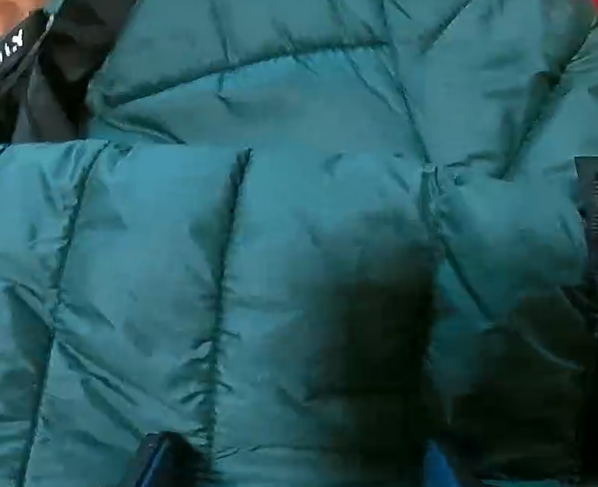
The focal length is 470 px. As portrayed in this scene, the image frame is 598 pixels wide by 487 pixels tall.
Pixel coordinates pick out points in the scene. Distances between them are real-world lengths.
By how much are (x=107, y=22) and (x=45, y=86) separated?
0.115 feet

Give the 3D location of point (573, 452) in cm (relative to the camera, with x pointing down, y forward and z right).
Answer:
(4.6, 8.8, 6.5)

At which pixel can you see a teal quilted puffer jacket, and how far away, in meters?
(211, 256), 0.110 meters

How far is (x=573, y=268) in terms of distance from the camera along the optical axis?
96mm

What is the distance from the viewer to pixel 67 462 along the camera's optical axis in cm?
9.8

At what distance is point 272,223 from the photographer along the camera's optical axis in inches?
4.42

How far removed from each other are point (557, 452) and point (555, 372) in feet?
0.062

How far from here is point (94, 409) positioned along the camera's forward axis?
10.4 cm

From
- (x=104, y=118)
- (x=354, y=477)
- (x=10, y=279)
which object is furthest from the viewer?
(x=104, y=118)

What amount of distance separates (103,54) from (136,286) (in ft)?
0.357

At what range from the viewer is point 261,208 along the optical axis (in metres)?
0.115

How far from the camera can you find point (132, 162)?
12.7 cm

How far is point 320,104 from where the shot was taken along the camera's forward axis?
0.138 m

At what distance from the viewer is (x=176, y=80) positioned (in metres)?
0.152

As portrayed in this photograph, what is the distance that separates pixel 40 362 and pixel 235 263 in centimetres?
6.0

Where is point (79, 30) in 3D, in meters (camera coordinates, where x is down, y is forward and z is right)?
(-0.090, 0.161, -0.086)

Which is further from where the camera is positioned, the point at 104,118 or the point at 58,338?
the point at 104,118
